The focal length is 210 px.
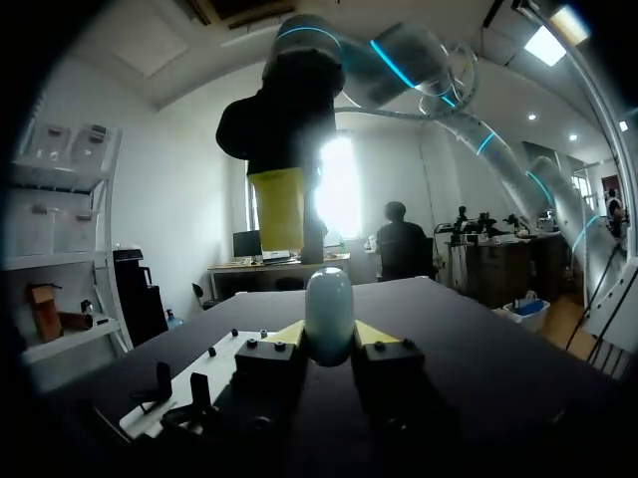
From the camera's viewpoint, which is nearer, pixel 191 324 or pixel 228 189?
pixel 191 324

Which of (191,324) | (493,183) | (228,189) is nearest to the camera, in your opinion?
(191,324)

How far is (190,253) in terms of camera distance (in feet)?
6.69

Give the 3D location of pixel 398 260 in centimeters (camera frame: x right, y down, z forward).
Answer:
(52.4, 12.8, 151.5)

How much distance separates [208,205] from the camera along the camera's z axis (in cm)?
243.2

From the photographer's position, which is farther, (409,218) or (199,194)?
(409,218)

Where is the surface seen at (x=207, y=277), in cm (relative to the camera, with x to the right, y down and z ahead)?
(-150.7, 42.4, 229.1)

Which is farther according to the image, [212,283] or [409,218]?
[409,218]

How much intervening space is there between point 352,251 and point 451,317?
2169mm

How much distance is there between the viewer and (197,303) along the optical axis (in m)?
2.04

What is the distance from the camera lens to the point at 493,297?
1304 millimetres

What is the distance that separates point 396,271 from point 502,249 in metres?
0.89

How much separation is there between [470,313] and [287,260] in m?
2.18

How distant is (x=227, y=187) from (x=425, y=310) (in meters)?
3.21

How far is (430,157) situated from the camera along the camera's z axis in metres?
2.61

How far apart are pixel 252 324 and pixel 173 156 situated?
2.39m

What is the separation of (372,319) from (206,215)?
265.8cm

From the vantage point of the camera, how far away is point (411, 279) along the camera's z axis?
0.66m

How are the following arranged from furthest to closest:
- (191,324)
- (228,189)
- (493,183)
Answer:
(228,189)
(493,183)
(191,324)

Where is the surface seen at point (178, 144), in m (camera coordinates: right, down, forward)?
(-1.769, -1.168, 1.810)

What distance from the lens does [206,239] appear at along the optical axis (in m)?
2.36

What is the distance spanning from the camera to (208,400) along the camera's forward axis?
133mm

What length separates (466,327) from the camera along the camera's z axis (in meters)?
0.26
